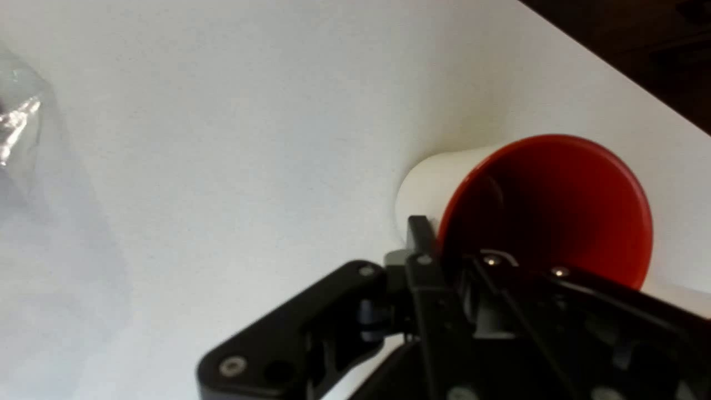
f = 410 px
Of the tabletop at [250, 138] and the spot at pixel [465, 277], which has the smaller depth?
the spot at pixel [465, 277]
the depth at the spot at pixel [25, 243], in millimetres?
225 mm
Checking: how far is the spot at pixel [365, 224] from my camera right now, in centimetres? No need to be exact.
26 cm
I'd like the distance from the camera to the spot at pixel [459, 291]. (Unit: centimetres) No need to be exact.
14 cm
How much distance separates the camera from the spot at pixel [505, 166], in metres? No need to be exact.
0.21 m
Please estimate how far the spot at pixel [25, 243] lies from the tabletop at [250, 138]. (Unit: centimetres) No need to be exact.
14 cm
